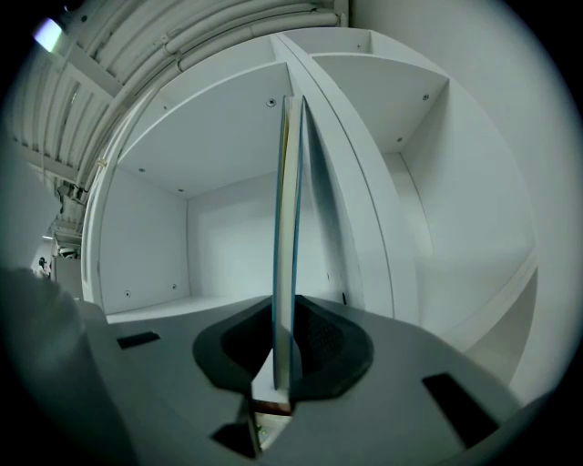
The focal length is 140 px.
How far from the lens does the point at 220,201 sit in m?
0.362

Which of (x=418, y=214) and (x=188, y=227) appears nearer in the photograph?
(x=418, y=214)

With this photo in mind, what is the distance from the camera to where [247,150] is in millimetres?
257

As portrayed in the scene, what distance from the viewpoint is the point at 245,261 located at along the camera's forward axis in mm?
325

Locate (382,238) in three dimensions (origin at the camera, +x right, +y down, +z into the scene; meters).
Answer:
(0.045, 0.005, 0.061)

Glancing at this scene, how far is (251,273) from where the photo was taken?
318 millimetres

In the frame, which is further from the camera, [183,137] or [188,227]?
[188,227]

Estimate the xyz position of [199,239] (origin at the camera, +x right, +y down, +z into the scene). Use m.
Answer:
(-0.263, 0.030, 0.358)

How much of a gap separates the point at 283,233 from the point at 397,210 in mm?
64

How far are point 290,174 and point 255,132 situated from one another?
202 millimetres

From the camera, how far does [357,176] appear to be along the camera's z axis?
0.068 meters

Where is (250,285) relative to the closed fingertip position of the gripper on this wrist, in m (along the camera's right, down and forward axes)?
(-0.089, 0.083, 0.207)

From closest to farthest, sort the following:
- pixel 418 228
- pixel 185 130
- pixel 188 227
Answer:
1. pixel 185 130
2. pixel 418 228
3. pixel 188 227

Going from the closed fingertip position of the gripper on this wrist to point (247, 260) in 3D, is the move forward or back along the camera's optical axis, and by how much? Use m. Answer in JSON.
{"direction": "forward", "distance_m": 0.218}

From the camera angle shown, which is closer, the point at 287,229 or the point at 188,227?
the point at 287,229

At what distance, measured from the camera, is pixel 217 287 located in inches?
12.94

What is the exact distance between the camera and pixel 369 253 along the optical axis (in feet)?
0.202

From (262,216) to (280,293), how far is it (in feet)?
0.898

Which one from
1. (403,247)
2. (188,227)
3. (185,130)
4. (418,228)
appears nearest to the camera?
(403,247)

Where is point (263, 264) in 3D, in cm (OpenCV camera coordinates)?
(-6.3, 8.2, 31.6)

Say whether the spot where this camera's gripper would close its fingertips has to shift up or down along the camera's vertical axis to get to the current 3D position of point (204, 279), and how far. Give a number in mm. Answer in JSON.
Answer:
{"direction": "down", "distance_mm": 89}

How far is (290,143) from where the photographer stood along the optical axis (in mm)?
92

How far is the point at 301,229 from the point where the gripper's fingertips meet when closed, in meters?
0.213

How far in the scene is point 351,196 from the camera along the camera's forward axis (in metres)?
0.068

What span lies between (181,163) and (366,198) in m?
0.352

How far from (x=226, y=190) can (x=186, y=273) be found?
27.2 cm

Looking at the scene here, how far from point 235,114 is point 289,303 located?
10.22 inches
